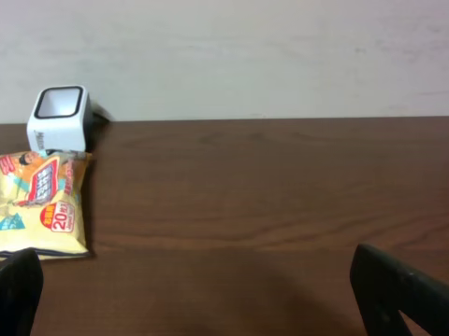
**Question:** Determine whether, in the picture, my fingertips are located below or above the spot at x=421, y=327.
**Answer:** above

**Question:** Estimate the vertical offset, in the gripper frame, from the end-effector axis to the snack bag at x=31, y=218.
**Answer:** down: 4.0 inches

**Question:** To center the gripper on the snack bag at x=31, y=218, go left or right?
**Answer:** left

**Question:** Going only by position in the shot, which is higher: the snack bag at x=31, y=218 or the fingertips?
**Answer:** the snack bag at x=31, y=218

